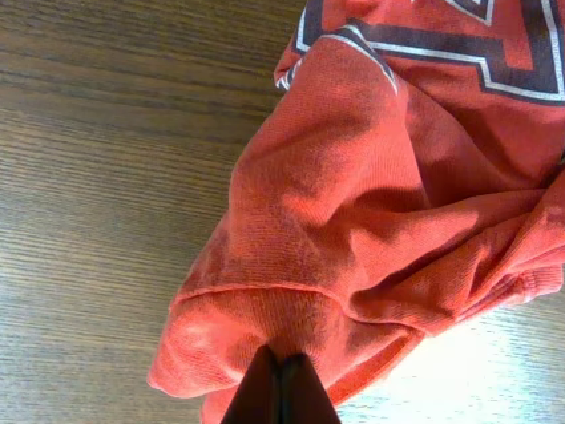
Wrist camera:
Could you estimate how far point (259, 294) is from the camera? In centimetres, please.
11.4 centimeters
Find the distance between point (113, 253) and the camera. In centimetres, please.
18.7 centimeters
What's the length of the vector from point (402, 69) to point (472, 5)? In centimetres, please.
3.8 centimeters
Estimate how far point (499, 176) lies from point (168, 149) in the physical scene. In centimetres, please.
14.0 centimeters
